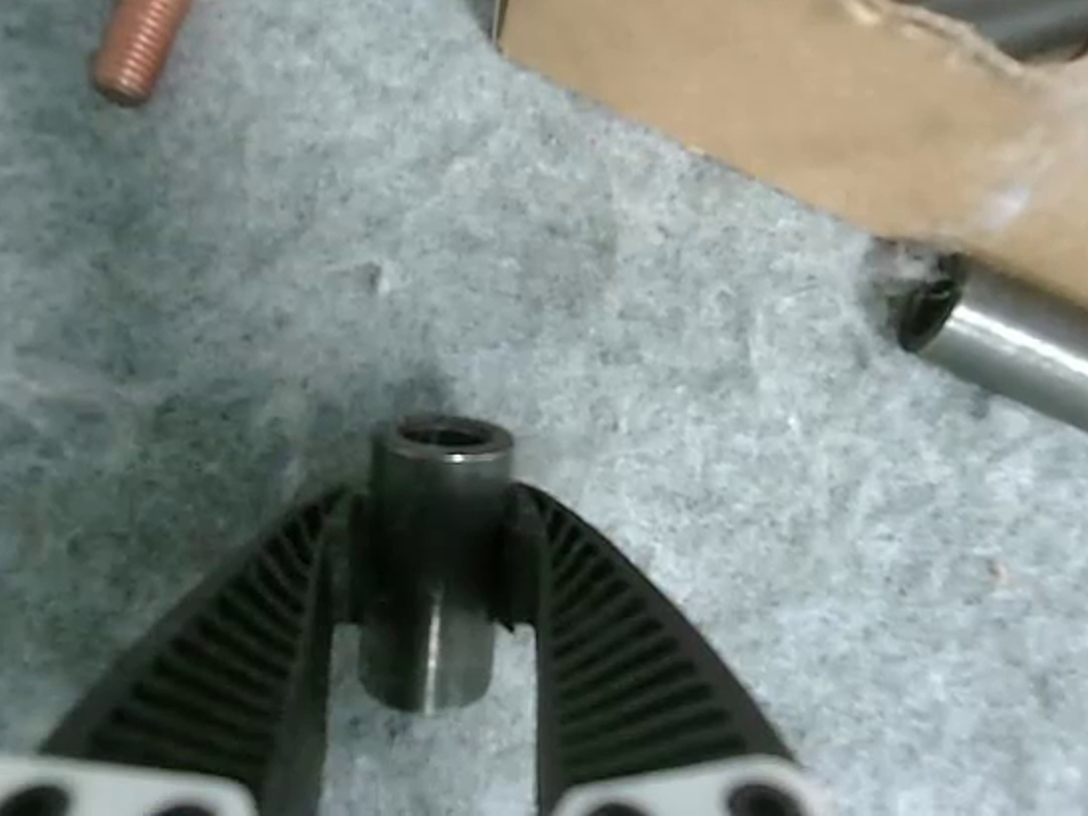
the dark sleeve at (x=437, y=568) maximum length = 0.038 metres
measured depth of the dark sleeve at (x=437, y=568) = 0.111 metres
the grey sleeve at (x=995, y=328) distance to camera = 0.142 metres
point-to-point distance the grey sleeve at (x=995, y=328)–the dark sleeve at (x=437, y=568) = 0.097 metres
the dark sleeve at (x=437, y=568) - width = 0.019 metres
